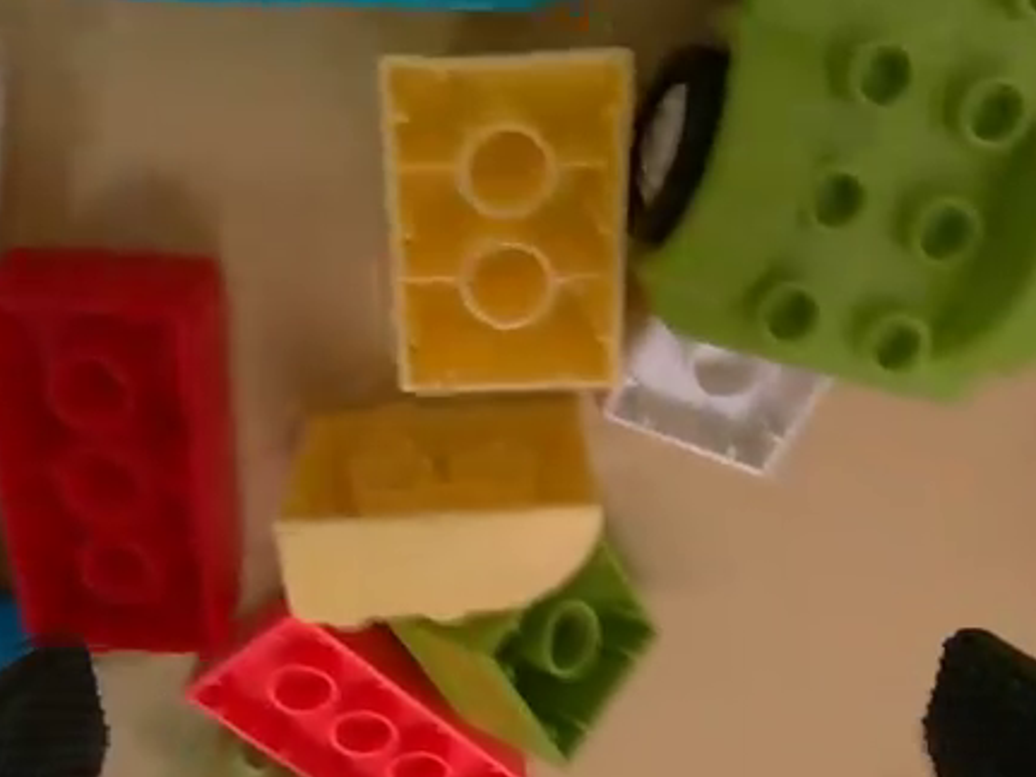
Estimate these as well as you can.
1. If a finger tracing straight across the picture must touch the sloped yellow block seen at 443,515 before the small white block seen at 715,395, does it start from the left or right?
left
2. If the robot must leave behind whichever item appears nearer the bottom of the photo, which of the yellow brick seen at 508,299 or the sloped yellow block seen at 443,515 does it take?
the yellow brick
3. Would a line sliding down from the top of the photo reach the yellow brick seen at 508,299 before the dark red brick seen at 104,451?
yes
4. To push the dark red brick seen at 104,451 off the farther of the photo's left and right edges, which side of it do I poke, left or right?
left
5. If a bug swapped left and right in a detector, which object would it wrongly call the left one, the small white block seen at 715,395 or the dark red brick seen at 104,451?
the small white block
